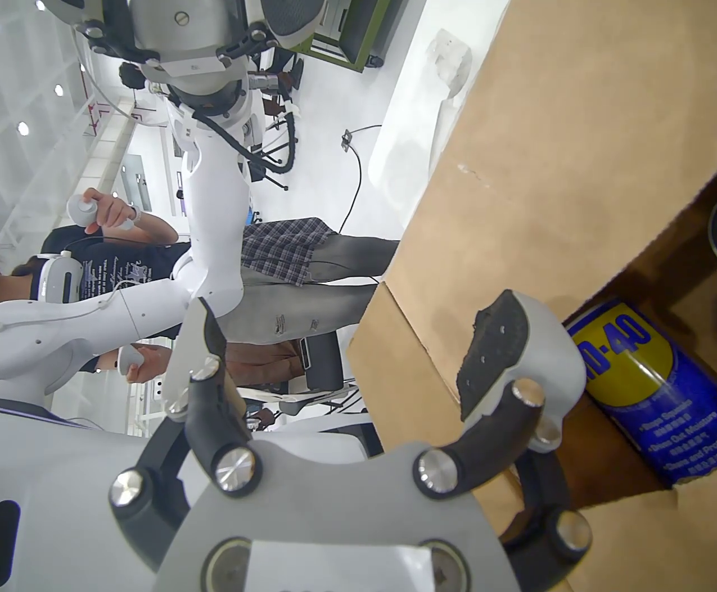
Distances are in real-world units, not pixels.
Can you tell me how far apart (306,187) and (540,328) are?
106.55 inches

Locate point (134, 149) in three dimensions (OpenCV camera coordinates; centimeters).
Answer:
(-362.1, -234.6, 390.8)

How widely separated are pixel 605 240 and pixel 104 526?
458 millimetres

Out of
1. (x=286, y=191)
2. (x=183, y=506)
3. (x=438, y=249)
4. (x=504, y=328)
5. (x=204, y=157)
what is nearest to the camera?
(x=183, y=506)

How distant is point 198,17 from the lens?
14.2 centimetres

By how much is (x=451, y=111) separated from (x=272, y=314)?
2.352ft

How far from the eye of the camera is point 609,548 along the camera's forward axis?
0.334 ft

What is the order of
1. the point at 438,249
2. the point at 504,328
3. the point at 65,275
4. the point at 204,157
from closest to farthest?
the point at 504,328
the point at 438,249
the point at 204,157
the point at 65,275

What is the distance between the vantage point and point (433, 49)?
34.0 centimetres

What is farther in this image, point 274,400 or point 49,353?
point 274,400

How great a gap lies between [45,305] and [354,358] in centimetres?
44.5

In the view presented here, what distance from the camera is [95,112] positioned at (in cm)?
383.2

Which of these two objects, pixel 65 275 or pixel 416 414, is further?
pixel 65 275

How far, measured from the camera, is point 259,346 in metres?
1.377

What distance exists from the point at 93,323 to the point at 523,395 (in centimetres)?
53.2

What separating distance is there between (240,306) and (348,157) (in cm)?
144.4

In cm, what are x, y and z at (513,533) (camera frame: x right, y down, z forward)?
(3.9, 6.0, 6.7)

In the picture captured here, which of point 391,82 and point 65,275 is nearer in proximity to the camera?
point 65,275

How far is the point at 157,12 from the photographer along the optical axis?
0.444 feet

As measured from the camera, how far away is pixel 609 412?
0.181 meters

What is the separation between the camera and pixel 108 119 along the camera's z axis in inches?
155.78

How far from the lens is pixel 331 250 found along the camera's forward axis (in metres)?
0.857

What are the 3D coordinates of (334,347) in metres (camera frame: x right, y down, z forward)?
(-0.110, 0.210, 1.095)
